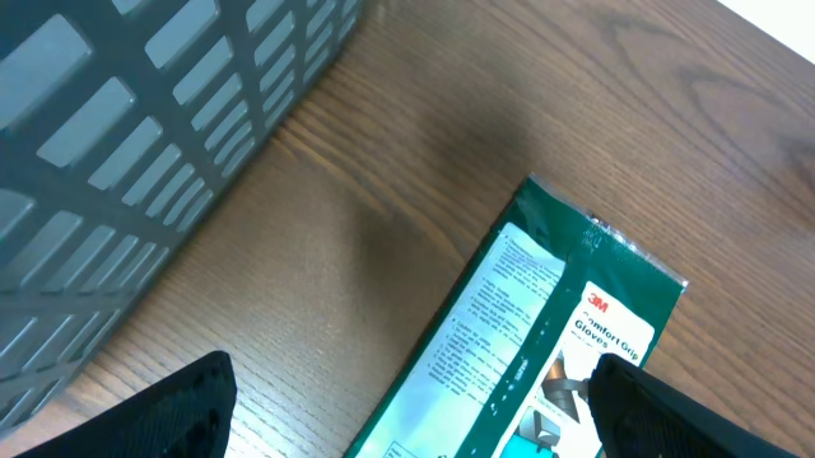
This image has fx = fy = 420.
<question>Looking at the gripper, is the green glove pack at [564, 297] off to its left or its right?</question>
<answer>right</answer>
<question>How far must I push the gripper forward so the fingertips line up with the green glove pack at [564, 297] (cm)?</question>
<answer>16</answer>
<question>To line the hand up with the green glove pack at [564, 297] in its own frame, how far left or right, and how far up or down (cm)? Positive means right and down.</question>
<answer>[11, 9]</answer>
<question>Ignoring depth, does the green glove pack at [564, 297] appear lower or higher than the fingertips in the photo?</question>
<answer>higher</answer>
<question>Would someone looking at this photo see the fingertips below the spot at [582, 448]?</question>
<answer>no</answer>
